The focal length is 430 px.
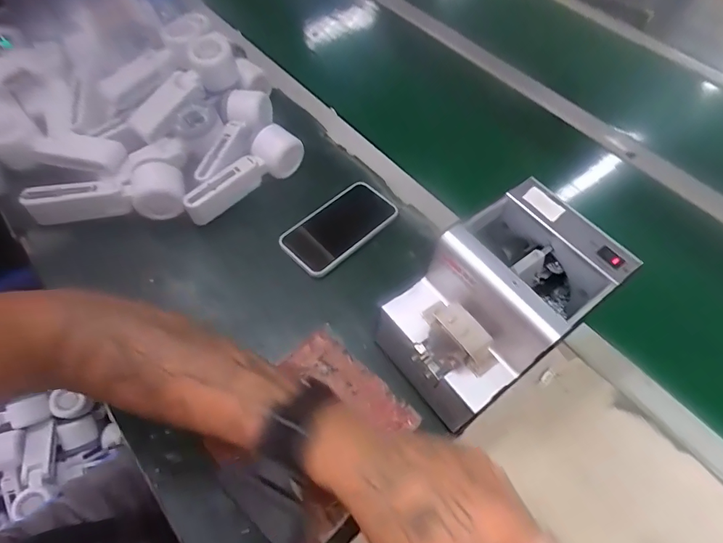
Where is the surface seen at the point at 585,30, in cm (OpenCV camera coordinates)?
(55.4, -59.7, 106.3)

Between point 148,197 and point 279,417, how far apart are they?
0.338 metres

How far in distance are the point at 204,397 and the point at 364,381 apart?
15.6cm

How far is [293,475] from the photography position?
0.276 metres

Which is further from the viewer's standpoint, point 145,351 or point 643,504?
point 643,504

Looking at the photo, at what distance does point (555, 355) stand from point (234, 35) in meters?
0.636

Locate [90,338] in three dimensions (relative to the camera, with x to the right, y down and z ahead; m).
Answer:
(-0.179, 0.044, 0.284)

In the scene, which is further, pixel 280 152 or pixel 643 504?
pixel 280 152

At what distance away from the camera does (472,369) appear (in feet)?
1.189

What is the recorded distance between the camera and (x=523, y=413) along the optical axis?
1.415ft

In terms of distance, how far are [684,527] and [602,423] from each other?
0.099 m

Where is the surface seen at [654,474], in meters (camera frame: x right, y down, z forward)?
(0.275, 0.190, 0.403)

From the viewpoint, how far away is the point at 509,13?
115.9 cm

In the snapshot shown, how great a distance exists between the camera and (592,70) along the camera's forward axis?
1169mm

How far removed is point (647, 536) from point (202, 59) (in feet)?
2.258

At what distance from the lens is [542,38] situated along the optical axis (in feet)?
3.557

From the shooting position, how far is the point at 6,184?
1.675ft

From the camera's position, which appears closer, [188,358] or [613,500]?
[188,358]

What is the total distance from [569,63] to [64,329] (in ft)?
4.251

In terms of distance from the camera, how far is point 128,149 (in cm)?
51.8

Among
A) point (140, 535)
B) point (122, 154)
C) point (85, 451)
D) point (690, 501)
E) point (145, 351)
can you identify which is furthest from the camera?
point (85, 451)

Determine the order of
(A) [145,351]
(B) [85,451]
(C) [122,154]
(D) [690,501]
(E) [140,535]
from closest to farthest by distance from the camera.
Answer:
(A) [145,351]
(D) [690,501]
(E) [140,535]
(C) [122,154]
(B) [85,451]

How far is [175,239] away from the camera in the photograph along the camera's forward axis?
52.0cm
